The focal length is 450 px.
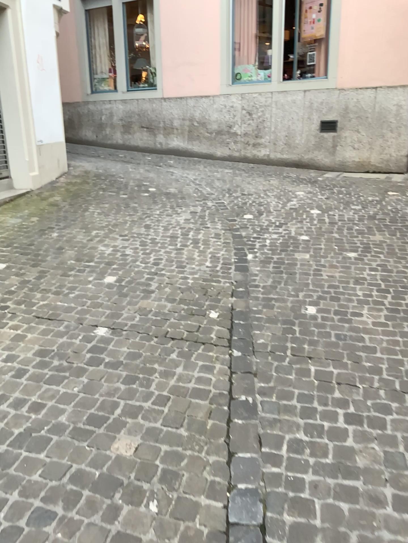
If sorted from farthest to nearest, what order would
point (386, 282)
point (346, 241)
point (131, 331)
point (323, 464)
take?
point (346, 241), point (386, 282), point (131, 331), point (323, 464)

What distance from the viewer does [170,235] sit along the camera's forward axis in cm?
448

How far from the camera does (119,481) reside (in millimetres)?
1760

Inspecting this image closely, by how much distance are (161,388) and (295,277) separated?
5.43ft

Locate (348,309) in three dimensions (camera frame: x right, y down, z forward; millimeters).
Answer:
(974, 296, 3049)

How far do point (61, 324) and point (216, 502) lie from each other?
5.28ft

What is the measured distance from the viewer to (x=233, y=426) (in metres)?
2.06

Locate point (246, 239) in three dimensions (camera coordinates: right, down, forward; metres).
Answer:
(0.42, -0.25, 4.36)

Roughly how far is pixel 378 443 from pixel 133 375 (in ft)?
3.98

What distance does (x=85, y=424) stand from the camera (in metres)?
2.05

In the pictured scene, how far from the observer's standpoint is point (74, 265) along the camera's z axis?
380 cm

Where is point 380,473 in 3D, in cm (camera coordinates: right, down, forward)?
(69, 81, 178)

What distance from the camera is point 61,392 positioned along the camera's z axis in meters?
2.25

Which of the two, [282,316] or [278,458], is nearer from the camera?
[278,458]

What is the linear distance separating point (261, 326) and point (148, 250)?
1.60 meters

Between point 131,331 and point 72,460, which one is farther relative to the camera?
point 131,331

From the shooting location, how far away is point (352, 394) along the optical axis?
222cm

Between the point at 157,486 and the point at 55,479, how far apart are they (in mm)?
396

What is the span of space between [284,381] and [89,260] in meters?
2.18

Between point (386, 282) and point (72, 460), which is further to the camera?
point (386, 282)

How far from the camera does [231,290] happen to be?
337 cm

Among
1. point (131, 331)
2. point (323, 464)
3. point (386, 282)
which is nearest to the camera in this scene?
point (323, 464)

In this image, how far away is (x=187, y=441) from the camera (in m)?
1.97
